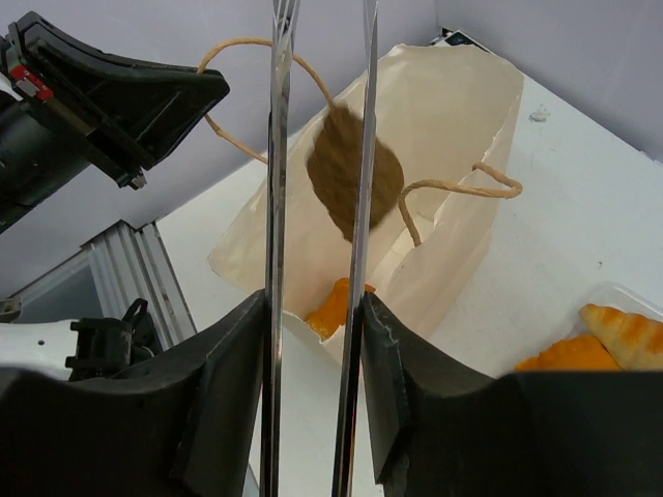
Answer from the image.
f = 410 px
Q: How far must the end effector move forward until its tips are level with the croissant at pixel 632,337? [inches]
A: Approximately 5 in.
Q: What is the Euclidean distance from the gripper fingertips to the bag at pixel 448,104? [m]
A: Approximately 0.31 m.
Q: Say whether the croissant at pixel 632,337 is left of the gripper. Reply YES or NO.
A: NO
